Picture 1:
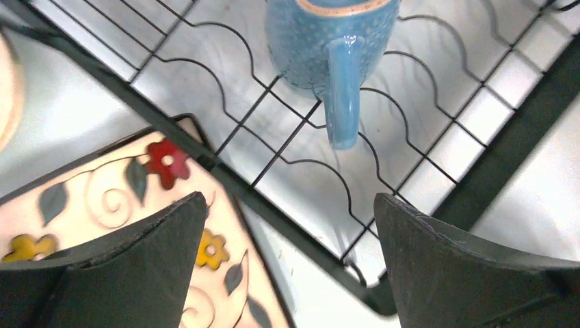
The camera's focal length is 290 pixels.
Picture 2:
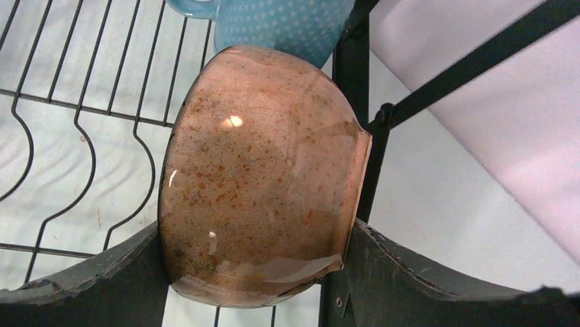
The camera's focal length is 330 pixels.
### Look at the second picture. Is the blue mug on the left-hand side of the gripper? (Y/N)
N

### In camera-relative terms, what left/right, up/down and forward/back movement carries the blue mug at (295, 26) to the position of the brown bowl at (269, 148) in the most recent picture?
Left by 0.7 inches, down by 3.1 inches, back by 3.1 inches

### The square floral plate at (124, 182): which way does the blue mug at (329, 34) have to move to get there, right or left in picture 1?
Left

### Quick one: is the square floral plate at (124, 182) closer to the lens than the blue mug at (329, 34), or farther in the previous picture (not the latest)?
Farther

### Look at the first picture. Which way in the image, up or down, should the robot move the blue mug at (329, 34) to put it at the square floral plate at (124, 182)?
Down

